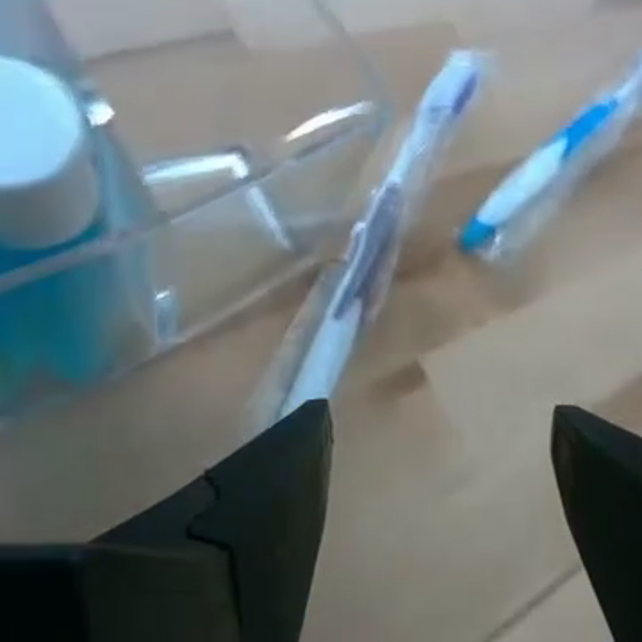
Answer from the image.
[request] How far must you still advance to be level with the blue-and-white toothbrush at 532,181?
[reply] Still 14.1 cm.
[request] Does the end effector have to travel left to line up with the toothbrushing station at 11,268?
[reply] Yep
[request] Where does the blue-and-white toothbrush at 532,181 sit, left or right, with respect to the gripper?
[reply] I'm going with right.
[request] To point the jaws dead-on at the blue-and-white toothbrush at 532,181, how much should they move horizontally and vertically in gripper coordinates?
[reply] It's 4.6 cm to the right and 3.1 cm up in the gripper's frame.
